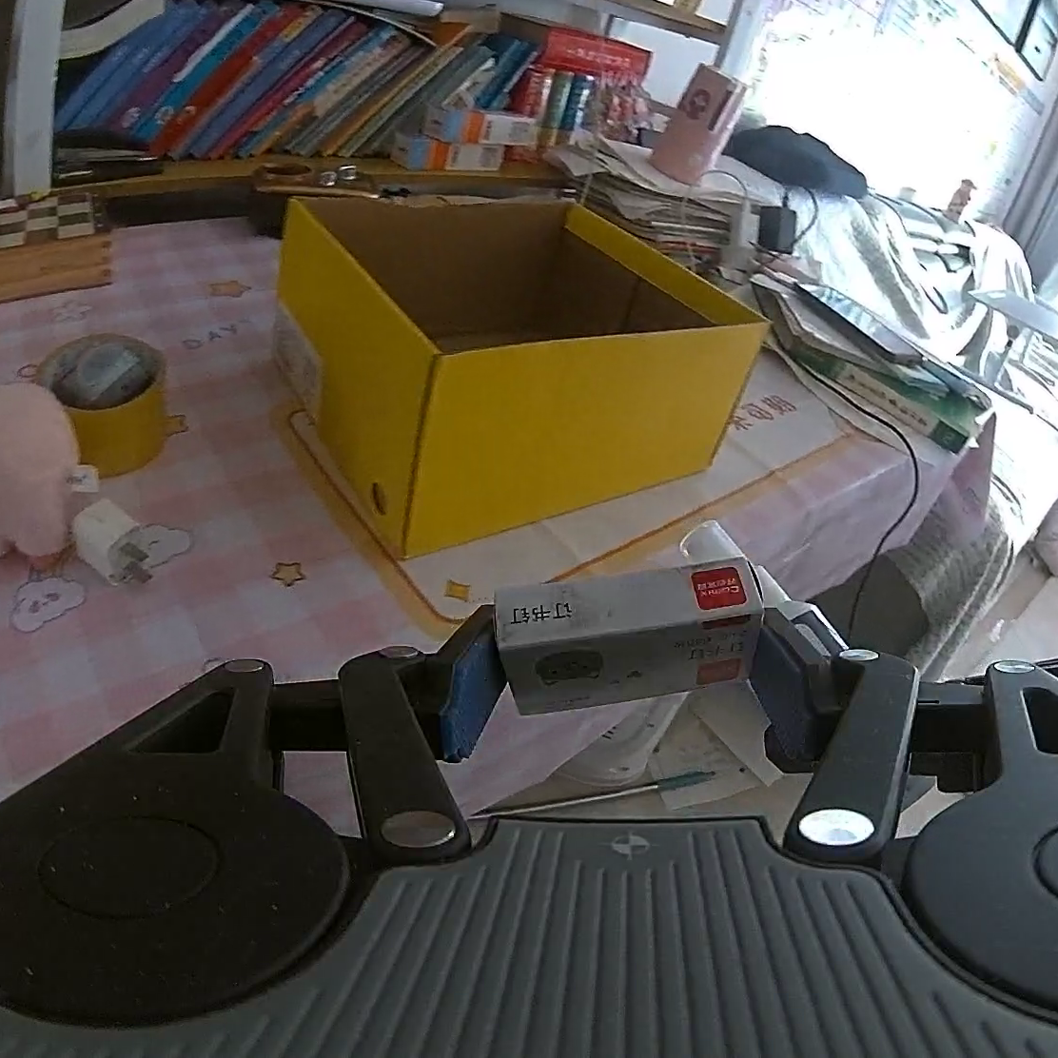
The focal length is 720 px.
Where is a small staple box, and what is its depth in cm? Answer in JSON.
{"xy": [664, 630], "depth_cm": 13.1}
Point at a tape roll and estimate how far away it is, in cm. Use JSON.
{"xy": [120, 437], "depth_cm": 30.6}
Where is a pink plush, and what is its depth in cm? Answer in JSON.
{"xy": [14, 488], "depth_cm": 22.4}
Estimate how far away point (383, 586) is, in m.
0.325
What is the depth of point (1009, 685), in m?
0.085
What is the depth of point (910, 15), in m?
1.692
